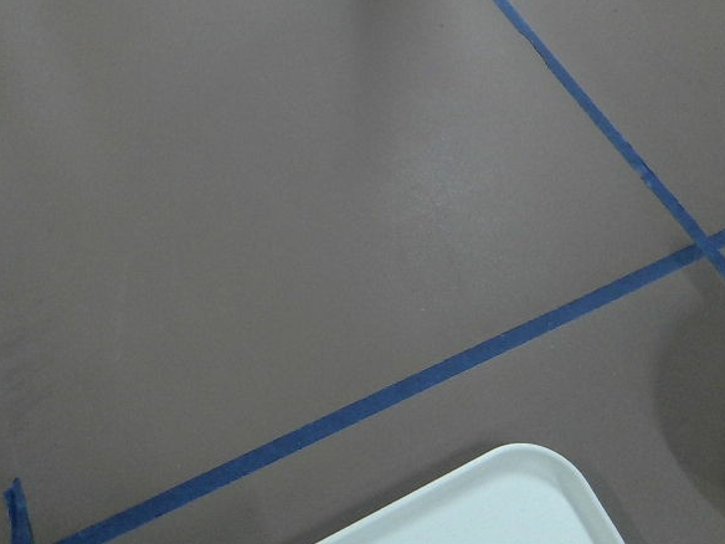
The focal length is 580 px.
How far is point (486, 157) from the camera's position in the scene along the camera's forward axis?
375 millimetres

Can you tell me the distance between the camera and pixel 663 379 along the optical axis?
0.313 meters

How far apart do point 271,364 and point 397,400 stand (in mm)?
70

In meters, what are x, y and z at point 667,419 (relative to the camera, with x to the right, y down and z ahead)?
(0.160, 0.077, 0.304)

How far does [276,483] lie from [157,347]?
3.88 inches

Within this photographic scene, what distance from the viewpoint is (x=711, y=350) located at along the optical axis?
32.1cm

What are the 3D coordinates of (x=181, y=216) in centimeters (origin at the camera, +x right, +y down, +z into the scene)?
(-10.9, -3.3, 34.9)

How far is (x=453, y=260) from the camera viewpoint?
341mm

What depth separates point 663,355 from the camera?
12.55 inches

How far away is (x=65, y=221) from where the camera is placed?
344mm

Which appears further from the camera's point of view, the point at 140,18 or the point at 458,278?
the point at 140,18

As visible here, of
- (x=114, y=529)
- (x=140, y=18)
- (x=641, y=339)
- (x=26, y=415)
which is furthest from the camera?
(x=140, y=18)

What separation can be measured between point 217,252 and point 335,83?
14.7 centimetres

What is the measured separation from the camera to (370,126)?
38.3 cm

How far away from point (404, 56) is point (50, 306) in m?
0.281

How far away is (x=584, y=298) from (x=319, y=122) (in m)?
0.199

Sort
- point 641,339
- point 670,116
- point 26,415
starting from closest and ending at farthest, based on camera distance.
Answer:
1. point 26,415
2. point 641,339
3. point 670,116

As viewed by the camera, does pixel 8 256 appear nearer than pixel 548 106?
Yes

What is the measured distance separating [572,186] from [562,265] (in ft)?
0.187

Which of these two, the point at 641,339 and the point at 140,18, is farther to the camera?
the point at 140,18

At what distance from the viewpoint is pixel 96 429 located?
0.292 metres

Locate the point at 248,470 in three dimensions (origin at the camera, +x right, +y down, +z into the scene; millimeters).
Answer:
(-57, 99, 286)

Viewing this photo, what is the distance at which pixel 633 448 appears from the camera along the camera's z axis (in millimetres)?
296
